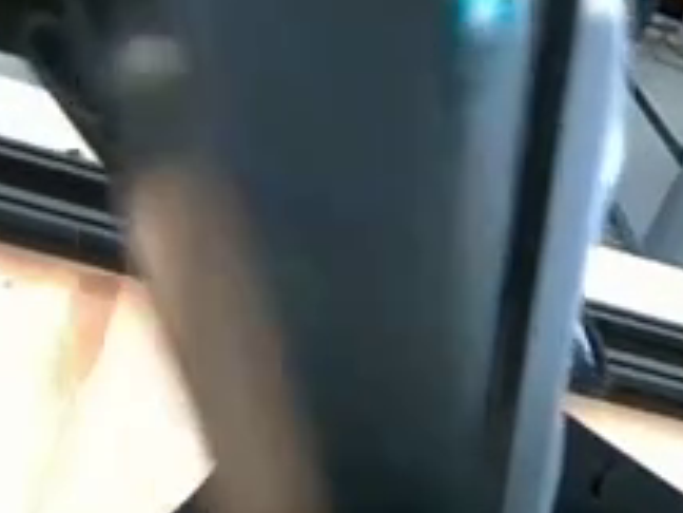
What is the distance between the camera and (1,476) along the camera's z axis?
0.401 metres

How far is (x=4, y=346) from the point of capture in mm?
463

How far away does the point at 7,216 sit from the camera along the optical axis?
524 millimetres

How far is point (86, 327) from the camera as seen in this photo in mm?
493

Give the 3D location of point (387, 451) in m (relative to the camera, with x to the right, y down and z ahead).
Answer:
(0.002, 0.011, 0.059)

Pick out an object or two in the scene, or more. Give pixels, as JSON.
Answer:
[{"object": "teal-handled utensil", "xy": [516, 346]}]

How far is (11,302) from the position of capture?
0.490 metres

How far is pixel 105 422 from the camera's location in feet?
1.459

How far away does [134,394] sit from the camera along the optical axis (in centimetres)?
46.6

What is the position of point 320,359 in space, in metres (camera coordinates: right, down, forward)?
(-0.001, 0.006, 0.058)

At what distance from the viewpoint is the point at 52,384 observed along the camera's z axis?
0.454 m
